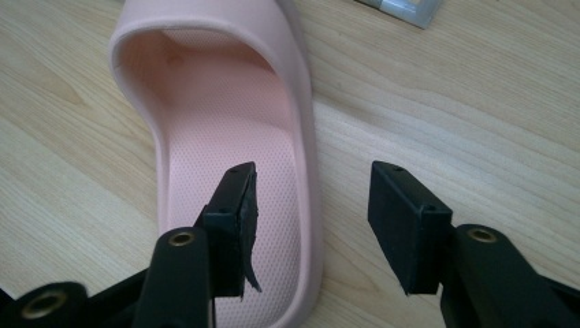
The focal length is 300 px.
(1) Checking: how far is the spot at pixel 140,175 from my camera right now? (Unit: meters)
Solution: The spot at pixel 140,175 sits about 0.195 meters away.
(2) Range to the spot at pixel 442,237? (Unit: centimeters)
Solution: Depth: 7.1 centimeters.
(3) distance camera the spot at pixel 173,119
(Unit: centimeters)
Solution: Maybe 16.9 centimeters.
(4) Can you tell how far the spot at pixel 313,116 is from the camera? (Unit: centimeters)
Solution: It's 19.6 centimeters away.
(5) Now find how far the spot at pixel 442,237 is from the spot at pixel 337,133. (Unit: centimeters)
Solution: About 12.7 centimeters, straight-line.
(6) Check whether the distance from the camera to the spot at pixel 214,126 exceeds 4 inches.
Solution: yes
